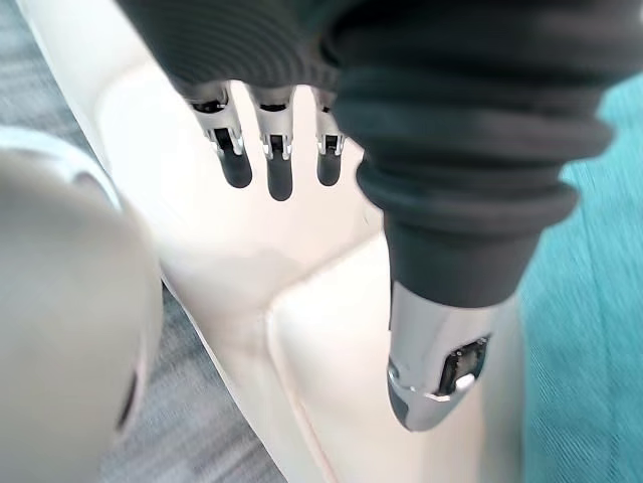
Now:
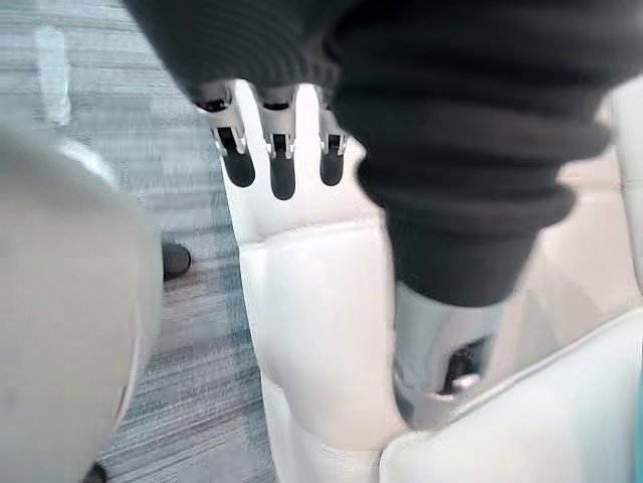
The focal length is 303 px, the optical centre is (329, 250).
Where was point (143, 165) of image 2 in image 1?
out of view
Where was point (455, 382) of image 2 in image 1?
on the gripper
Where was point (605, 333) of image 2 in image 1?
hidden
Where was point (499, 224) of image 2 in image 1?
on the gripper
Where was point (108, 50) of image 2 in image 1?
out of view
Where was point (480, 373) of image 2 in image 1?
on the gripper
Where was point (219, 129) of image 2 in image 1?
on the gripper
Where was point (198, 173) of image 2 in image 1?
[54, 108]
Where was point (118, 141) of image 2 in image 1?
out of view
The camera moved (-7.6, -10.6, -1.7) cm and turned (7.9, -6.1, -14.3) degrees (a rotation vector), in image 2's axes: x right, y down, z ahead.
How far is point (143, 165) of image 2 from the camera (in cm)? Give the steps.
Same point in image 1: out of view, so can't triangulate
Depth ≈ 54.6 cm
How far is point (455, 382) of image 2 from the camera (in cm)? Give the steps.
Same point in image 1: it moves with the camera, so can't triangulate
Depth ≈ 7.4 cm
